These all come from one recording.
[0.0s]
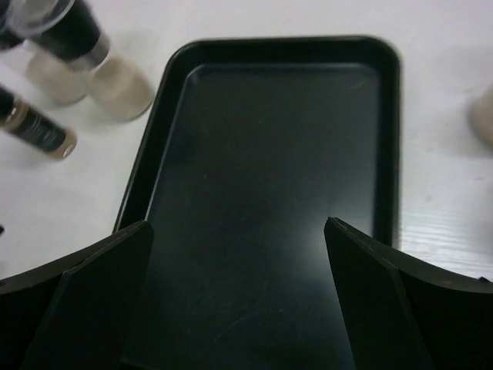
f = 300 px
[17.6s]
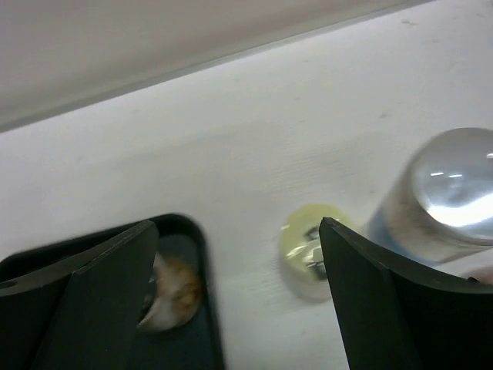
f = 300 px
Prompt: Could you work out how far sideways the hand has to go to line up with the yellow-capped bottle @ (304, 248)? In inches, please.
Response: 1.6 inches right

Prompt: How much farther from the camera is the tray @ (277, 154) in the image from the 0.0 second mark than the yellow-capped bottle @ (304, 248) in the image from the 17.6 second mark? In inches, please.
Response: 4.4 inches

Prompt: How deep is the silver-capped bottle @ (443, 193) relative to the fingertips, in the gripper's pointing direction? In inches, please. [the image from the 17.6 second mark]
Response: about 0.2 inches

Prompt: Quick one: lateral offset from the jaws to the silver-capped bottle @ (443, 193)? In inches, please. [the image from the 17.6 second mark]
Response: 3.7 inches right

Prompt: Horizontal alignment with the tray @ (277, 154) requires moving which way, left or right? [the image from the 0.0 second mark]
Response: right

